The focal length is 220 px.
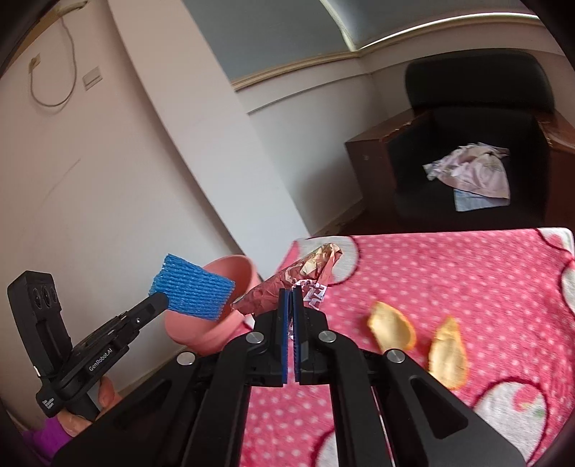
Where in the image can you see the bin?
(223, 320)

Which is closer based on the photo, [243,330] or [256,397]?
[256,397]

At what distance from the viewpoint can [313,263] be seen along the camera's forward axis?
0.484 feet

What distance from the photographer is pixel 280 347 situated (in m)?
0.077

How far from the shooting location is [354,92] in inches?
44.46

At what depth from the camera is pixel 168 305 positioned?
7.24 inches

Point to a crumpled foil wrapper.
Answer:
[288, 284]

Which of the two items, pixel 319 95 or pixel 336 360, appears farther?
pixel 319 95

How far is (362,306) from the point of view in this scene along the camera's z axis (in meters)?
0.265

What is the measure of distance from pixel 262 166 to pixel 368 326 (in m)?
0.692

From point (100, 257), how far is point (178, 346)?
1.927 feet

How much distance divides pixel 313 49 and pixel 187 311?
1397mm

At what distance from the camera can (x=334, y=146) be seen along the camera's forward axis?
3.870 ft

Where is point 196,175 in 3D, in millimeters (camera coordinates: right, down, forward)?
(-318, -208, 694)

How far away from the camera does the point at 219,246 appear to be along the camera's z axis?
920mm

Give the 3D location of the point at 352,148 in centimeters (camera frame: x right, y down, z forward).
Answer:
(23.8, -32.9, 75.7)

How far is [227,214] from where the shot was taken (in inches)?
30.85

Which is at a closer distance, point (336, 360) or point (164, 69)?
point (336, 360)

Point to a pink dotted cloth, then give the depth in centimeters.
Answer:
(449,273), 22.8 centimeters

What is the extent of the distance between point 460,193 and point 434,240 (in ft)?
1.366
